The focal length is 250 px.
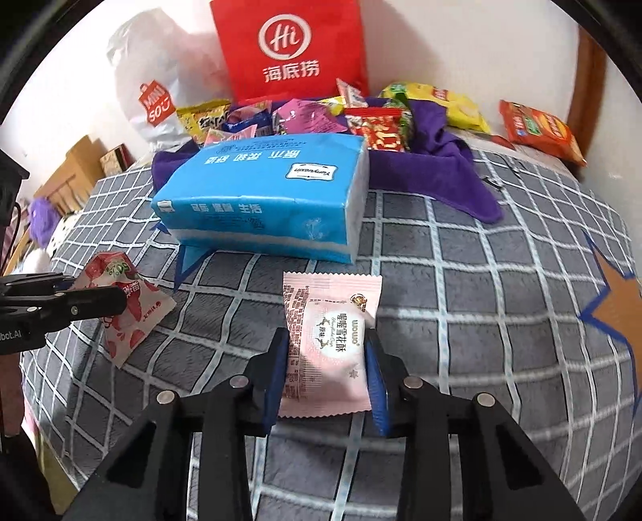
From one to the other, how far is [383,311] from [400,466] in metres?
0.086

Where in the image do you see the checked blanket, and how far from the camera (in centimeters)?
[482, 281], 14.2 centimeters

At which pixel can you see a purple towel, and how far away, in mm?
(437, 176), 178 mm

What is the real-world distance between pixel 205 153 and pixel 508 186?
29.4 centimetres

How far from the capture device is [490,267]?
0.478ft

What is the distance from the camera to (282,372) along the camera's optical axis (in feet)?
0.312

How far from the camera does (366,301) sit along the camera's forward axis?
0.126m

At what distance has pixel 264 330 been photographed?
140 millimetres

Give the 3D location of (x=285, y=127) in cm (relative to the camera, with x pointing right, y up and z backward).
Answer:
(-4.4, 15.2, -22.4)

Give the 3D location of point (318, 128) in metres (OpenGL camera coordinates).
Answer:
(-0.008, 0.141, -0.212)

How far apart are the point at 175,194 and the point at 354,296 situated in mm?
142

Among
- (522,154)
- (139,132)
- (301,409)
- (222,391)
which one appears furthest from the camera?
(139,132)

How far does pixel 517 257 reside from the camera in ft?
0.478

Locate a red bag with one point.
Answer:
[291,48]

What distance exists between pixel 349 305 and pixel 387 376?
46mm

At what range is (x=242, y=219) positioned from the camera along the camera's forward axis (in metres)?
0.144

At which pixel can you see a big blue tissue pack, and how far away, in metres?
[265, 200], 0.128 metres

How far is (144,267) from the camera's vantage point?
184mm

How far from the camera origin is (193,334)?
0.461 ft

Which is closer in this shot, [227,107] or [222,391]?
[222,391]

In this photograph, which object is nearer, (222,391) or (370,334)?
(222,391)
